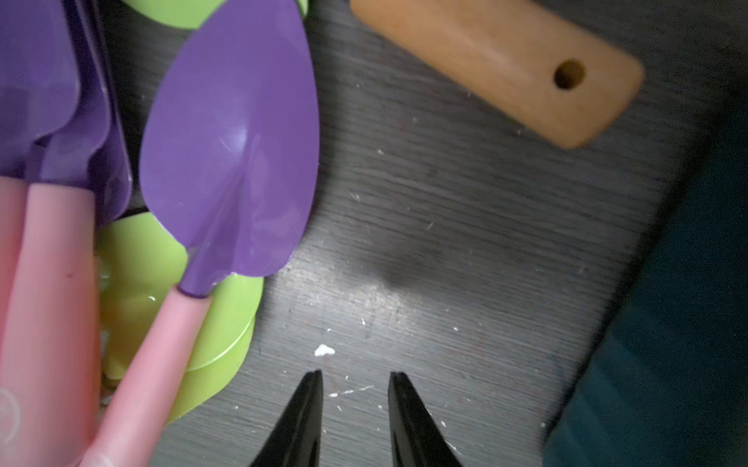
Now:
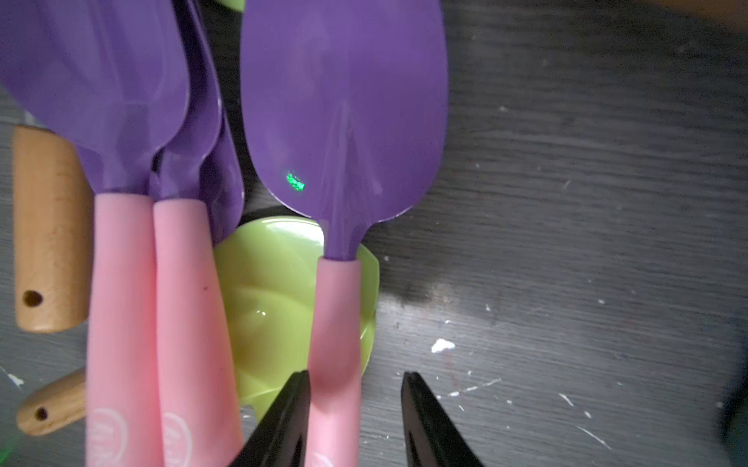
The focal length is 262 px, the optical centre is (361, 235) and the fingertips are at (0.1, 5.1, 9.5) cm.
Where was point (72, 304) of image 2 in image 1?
out of view
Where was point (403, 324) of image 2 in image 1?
[290, 327]
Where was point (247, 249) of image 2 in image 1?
[139, 241]
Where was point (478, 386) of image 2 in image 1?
[354, 390]
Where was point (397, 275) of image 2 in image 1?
[287, 283]
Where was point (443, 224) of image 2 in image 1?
[328, 243]
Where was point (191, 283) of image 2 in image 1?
[56, 269]
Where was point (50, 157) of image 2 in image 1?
out of view
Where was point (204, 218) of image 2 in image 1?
[88, 206]
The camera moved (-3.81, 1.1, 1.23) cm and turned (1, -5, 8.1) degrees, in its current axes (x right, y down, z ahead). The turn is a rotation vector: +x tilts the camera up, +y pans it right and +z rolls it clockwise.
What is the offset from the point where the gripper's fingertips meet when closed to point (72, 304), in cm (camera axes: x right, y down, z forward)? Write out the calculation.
Same point in image 1: out of view, so can't triangulate
Depth by eye ≈ 11.4 cm
Right of the camera ≈ -12.6 cm
Down from the camera ≈ 2.8 cm
Offset = (right, down, depth) − fingertips = (-12.6, 2.8, 11.4) − (0.1, 5.1, 9.5) = (-12.7, -2.3, 1.9) cm
Between the fingers? no
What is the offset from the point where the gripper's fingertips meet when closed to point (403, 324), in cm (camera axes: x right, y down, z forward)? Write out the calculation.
Same point in image 1: (290, 327)
Lens distortion: small
Corrected for the turn = (290, 327) rotated by (-1, 5, -8.1) degrees = (327, 338)
Parallax in x = 327 − 403 = -76 px
Pixels from centre = 327 − 361 = -34 px
Depth = (focal length × move right − pixels from centre × move ahead) ÷ parallax = (262 × (-3.81) − (-34) × 1.23) ÷ (-76) = (-998.22 − (-41.82)) ÷ (-76) = -956.4 ÷ (-76) = 12.6 cm
Right of the camera ≈ 2.0 cm
Down from the camera ≈ 4.0 cm
Offset = (right, down, depth) − fingertips = (2.0, 4.0, 12.6) − (0.1, 5.1, 9.5) = (1.9, -1.1, 3.1) cm
Between the fingers? no
